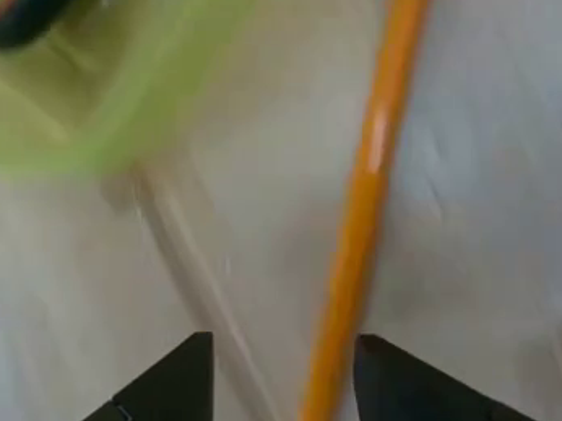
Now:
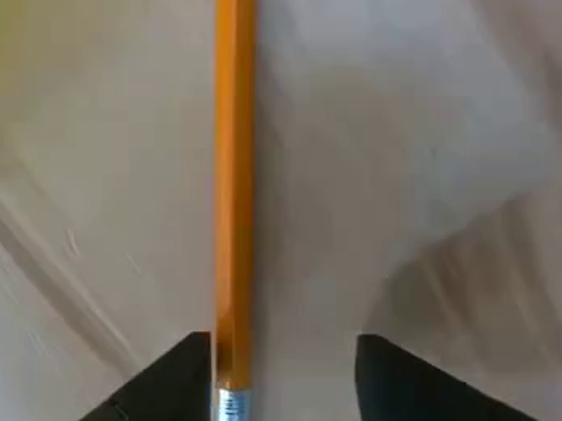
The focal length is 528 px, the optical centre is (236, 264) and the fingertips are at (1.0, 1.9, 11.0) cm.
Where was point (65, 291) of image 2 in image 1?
[210, 312]
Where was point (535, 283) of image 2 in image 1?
out of view
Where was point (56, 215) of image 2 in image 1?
[219, 234]
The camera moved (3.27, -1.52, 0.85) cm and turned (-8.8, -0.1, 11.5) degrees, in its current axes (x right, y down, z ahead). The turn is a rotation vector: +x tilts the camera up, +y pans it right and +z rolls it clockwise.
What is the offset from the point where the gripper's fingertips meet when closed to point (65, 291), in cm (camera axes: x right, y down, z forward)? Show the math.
In image 1: (210, 312)
Lens distortion: small
Without the rotation = (210, 312) rotated by (8.8, 0.1, -11.5) degrees = (213, 235)
Parallax in x = 213 - 65 = 148 px
Pixels from centre = 213 - 236 = -23 px
Depth = (focal length * move right - pixels from centre * move ahead) / parallax = (528 * 3.27 - (-23) * 0.85) / 148 = (1726.56 - (-19.55)) / 148 = 1746.11 / 148 = 11.8 cm
Right of the camera = (x - centre x) * depth / focal length = (65 - 236) * 11.8 / 528 = -3.8 cm
Down from the camera = (y - centre y) * depth / focal length = (291 - 264) * 11.8 / 528 = 0.6 cm
From the fingertips = (right, down, depth) - fingertips = (-3.8, 0.6, 11.8) - (1.0, 1.9, 11.0) = (-4.8, -1.3, 0.8) cm
Between the fingers? maybe
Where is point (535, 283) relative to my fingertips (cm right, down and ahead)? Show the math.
In image 1: out of view, so can't triangulate
Estimated depth: about 10.5 cm
Right of the camera = (x - centre x) * depth / focal length = (535 - 236) * 10.5 / 528 = 5.9 cm
Down from the camera = (y - centre y) * depth / focal length = (283 - 264) * 10.5 / 528 = 0.4 cm
From the fingertips = (right, down, depth) - fingertips = (5.9, 0.4, 10.5) - (1.0, 1.9, 11.0) = (4.9, -1.5, -0.5) cm
Between the fingers? maybe
